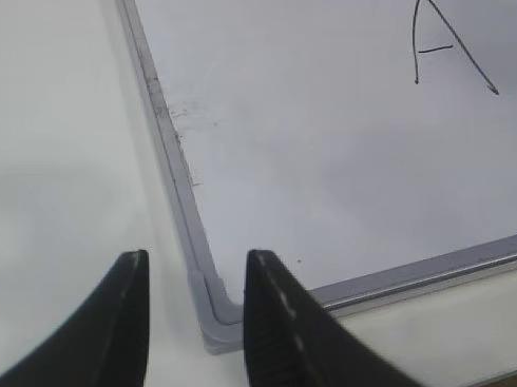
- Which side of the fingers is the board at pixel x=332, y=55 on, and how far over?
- right 4.6 in
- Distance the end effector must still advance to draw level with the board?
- 13.4 in
